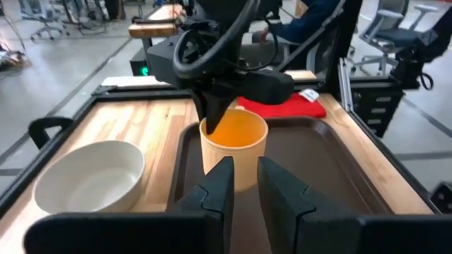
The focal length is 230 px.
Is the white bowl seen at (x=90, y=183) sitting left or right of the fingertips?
Left, I think.
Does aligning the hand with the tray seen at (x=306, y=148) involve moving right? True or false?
True
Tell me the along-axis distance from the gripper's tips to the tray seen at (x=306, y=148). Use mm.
368 mm ahead.
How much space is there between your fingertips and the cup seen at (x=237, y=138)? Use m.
roughly 0.230 m
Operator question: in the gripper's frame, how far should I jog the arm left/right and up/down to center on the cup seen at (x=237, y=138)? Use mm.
The in-plane displacement from the gripper axis to the cup seen at (x=237, y=138) amounts to 4 mm right and 74 mm down.
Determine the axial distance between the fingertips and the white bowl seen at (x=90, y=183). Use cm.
27.9 cm more.
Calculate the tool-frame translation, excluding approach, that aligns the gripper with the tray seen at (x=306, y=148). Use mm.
The gripper should go 165 mm right and 160 mm down.
